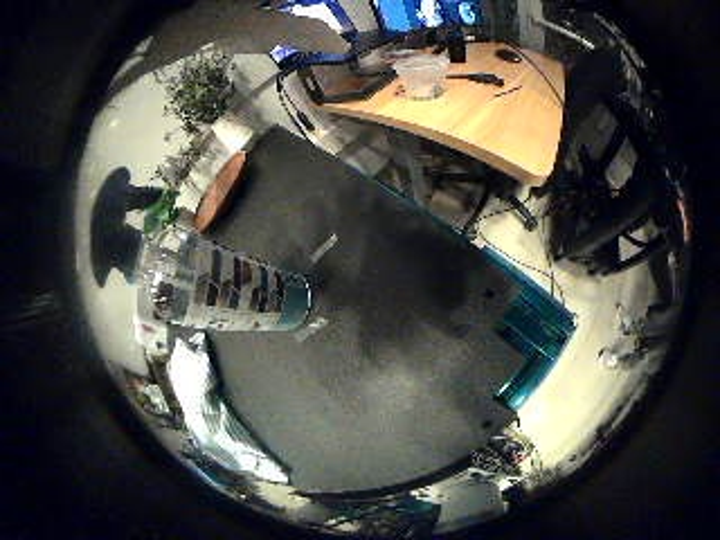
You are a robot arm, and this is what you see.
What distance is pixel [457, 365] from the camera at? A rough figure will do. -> 11 centimeters
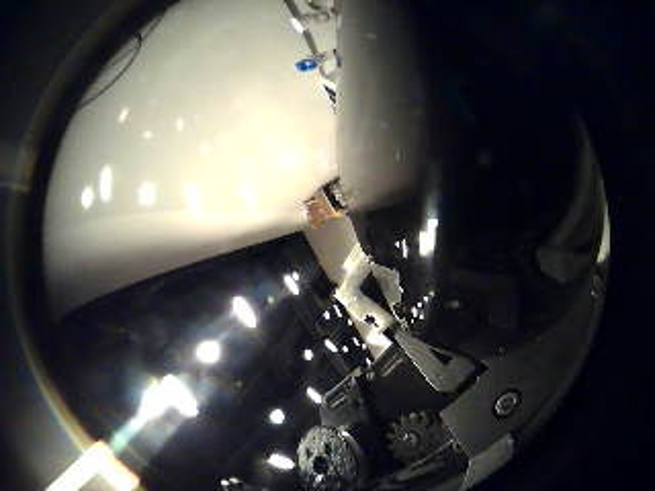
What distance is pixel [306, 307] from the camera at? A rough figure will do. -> 435 centimeters
